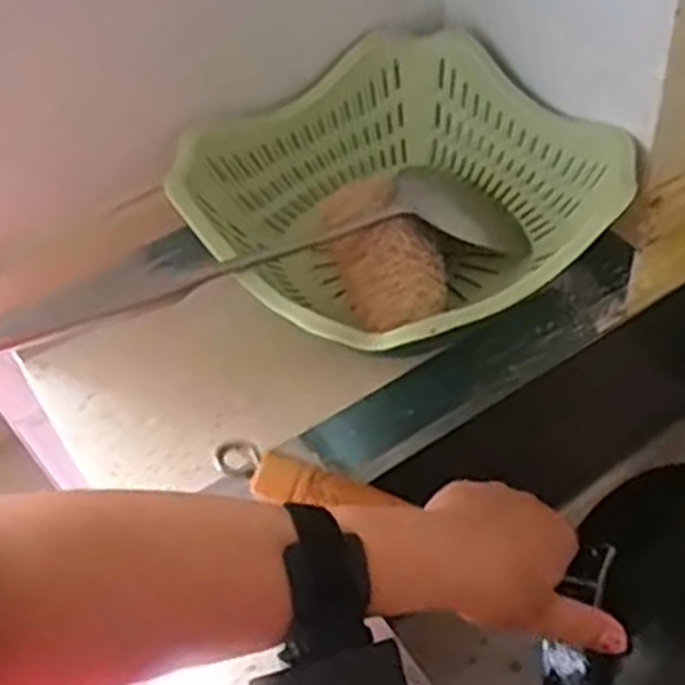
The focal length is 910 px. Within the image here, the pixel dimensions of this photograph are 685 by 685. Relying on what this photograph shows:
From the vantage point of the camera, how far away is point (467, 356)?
1.998ft

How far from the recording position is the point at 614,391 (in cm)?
64.1

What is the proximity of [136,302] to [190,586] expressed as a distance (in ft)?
0.713

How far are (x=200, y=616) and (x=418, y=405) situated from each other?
23.6cm

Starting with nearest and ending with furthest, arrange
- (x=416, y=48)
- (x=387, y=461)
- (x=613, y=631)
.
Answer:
(x=613, y=631), (x=387, y=461), (x=416, y=48)

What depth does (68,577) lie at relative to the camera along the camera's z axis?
0.365m

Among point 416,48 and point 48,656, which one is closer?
point 48,656

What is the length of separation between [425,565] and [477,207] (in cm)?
30.3

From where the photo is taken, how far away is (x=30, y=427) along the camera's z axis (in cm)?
76.0

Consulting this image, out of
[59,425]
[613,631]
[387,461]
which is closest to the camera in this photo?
[613,631]

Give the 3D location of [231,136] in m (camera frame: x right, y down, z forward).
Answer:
(-0.074, -0.139, 0.649)

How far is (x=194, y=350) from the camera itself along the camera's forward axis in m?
0.652

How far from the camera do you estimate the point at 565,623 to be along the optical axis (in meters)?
0.465

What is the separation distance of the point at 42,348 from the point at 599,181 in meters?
0.401

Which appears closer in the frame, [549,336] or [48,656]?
[48,656]

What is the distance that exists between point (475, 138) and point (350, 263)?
0.166m

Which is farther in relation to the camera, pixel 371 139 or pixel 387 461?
pixel 371 139

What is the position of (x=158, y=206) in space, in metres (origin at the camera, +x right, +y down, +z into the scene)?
(-0.130, -0.096, 0.683)

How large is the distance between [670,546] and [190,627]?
275 mm

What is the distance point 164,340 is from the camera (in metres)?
0.663

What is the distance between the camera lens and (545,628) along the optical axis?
466 mm

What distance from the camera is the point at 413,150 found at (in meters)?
0.707

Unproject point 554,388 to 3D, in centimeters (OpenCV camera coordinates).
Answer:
(14.2, 3.1, 59.8)
